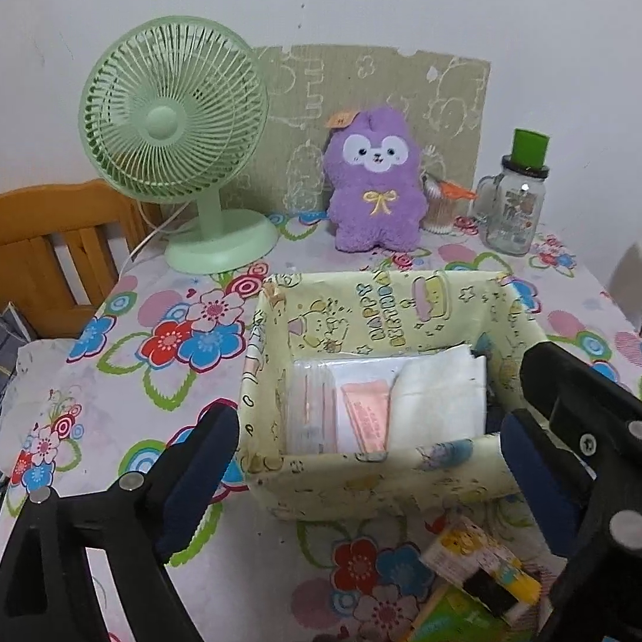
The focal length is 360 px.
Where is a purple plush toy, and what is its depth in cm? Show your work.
Location: (371, 159)
Opposite edges: (332, 184), (419, 176)
Size in pixels = √((419 - 332)² + (184 - 176)²) = 87 px
True size ≈ 12.4 cm
Depth = focal length · true size / size in pixels = 360 · 12.4 / 87 = 51.3 cm
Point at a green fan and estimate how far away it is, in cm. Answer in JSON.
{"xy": [173, 103], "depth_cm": 27.4}
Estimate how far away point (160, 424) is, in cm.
26.7
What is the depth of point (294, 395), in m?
0.28
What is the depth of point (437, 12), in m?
0.41
